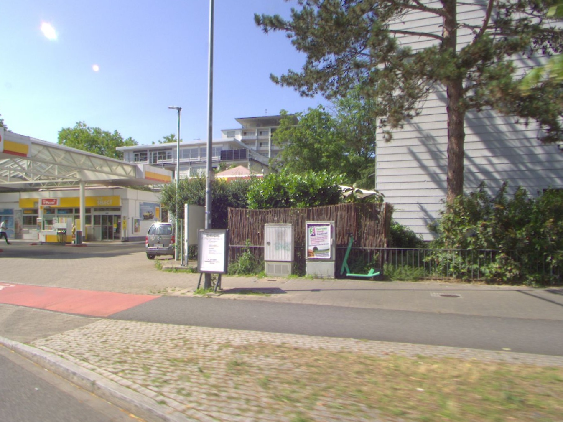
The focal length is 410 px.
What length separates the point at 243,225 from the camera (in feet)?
38.9

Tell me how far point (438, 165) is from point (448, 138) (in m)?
0.99

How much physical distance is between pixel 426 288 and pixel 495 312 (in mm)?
2377

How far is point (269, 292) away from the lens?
892 centimetres

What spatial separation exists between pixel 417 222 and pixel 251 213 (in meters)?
7.38

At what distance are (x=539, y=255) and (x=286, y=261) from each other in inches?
230

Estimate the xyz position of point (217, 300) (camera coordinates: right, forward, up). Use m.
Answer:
(-1.27, 8.03, -1.71)

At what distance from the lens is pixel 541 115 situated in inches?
316

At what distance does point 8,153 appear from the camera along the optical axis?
65.4 ft

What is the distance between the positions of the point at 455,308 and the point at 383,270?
3.29 metres

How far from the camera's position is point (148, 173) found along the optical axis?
32.0 meters

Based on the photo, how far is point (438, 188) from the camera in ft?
52.2

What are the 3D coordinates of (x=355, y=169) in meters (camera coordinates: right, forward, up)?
(7.96, 45.81, 4.28)

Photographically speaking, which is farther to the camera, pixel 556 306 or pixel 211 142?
pixel 211 142

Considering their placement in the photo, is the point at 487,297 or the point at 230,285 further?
the point at 230,285

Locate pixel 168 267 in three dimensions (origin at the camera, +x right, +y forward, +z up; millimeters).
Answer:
(-3519, 12399, -1679)

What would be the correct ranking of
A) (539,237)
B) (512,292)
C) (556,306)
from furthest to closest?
(539,237) > (512,292) > (556,306)

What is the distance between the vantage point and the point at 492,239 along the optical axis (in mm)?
10218

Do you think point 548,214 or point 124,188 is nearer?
point 548,214

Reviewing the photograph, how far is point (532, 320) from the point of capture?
679cm

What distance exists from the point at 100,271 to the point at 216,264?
18.1 feet

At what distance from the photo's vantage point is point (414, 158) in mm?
16182

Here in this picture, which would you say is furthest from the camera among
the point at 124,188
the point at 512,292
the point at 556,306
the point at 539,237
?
the point at 124,188
